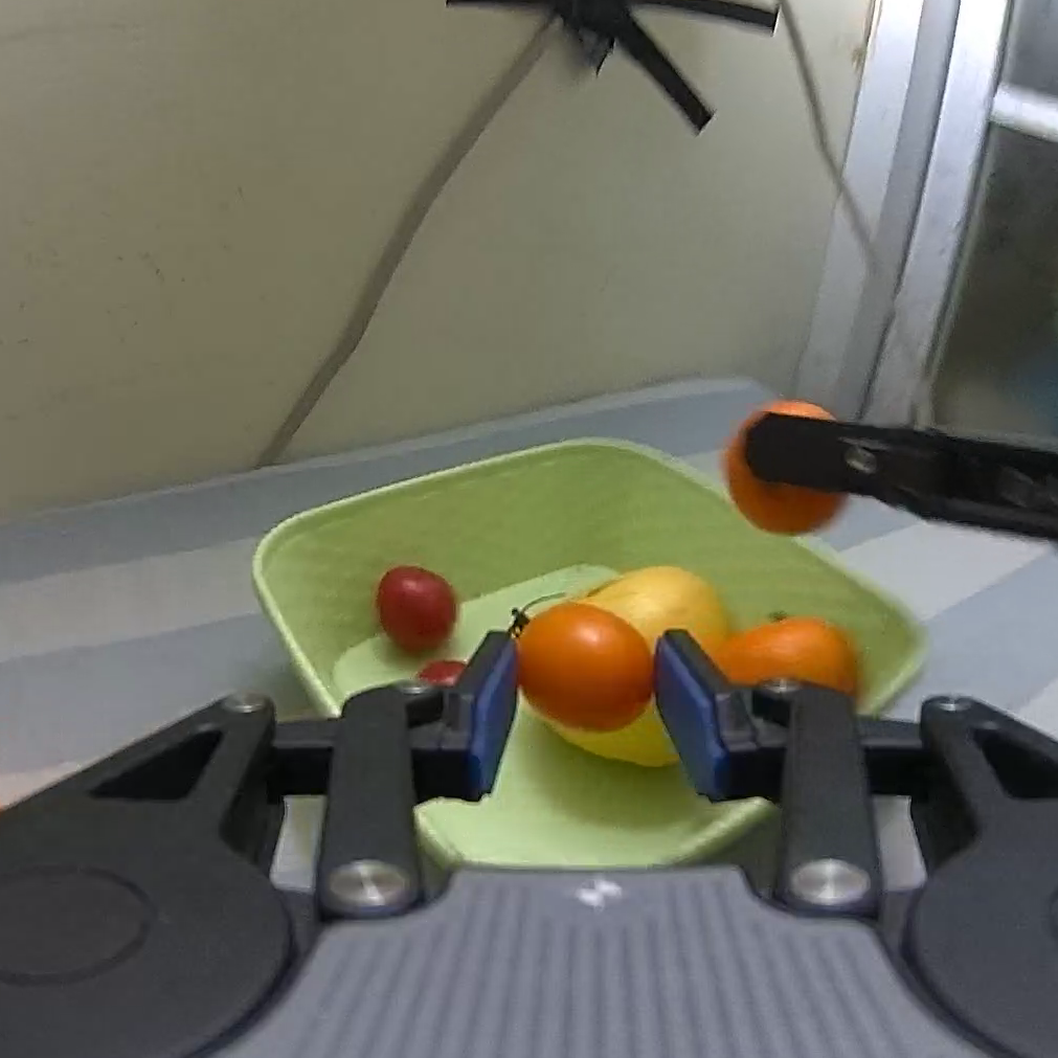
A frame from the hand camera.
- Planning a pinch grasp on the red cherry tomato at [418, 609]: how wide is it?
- 2.8 cm
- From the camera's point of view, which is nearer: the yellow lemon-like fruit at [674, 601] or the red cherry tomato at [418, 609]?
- the yellow lemon-like fruit
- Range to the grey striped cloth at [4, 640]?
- 24.2 cm
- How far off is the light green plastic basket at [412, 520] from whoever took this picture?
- 28.3 cm
